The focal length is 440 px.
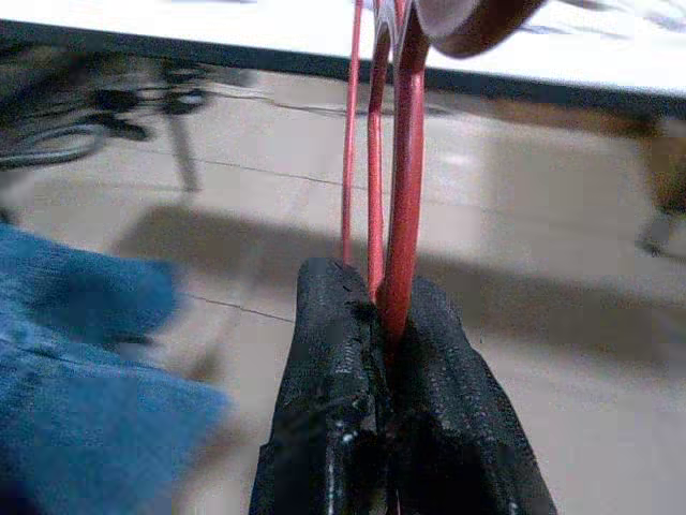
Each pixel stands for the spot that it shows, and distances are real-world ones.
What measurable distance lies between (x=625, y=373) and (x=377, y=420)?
3.398ft

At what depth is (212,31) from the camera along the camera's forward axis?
0.323m

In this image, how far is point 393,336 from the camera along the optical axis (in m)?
0.070

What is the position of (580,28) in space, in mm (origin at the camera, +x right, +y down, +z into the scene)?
(185, -172, 327)

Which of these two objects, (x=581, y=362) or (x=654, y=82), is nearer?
(x=654, y=82)

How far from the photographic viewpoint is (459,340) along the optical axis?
0.221 feet

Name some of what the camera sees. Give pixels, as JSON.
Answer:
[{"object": "red wire hanger", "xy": [399, 192]}]

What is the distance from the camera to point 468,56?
5.5 centimetres

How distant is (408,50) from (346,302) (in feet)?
0.128

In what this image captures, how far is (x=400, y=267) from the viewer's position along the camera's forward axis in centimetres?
6.7

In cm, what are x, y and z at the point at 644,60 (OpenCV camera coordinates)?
(20.1, -12.7, 28.2)

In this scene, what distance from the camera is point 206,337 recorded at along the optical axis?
960mm

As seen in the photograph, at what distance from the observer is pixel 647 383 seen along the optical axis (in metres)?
0.869

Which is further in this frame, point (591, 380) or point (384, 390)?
point (591, 380)

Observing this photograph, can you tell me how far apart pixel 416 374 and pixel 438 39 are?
0.046 m

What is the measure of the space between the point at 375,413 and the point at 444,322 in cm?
1.9

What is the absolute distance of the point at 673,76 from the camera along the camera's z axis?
10.37 inches

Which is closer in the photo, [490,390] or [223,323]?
[490,390]
